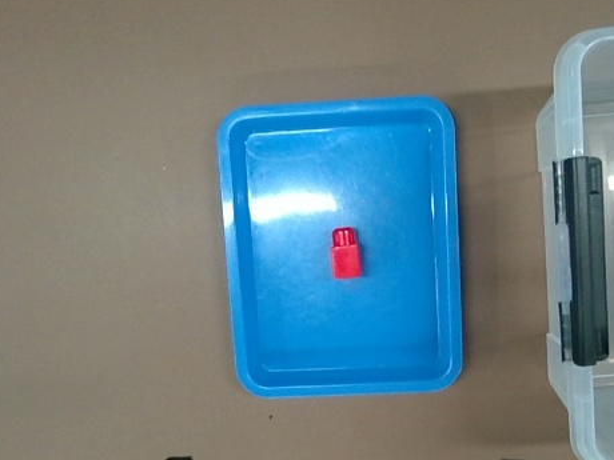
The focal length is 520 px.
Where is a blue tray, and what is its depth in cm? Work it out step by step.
Location: (311, 170)
Edge pixels: (334, 103), (347, 394)
Span in the image = sqrt((347 - 334)^2 + (394 - 103)^2) = 291 px
Actual span ≈ 33.1 cm
Depth = focal length * actual span / span in the image = 520 * 33.1 / 291 = 59.1 cm
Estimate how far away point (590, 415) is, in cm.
46.1
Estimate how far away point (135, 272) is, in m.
0.622
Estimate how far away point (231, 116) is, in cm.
57.0
